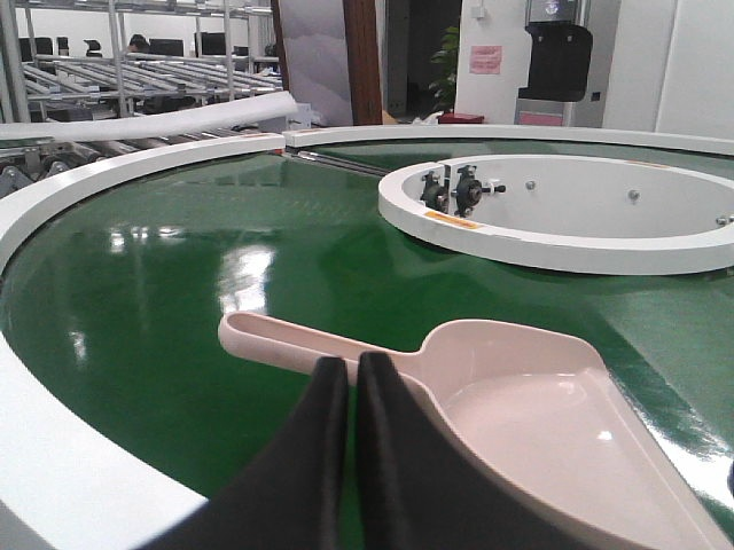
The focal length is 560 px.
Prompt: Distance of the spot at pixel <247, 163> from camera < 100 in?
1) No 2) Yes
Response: 2

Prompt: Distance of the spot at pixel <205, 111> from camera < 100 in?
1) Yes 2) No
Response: 1

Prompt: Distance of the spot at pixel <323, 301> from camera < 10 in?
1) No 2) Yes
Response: 1

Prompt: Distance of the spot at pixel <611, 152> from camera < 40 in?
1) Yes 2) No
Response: 2

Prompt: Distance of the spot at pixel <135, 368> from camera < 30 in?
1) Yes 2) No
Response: 1

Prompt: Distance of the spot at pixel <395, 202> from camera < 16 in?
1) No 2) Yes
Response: 1

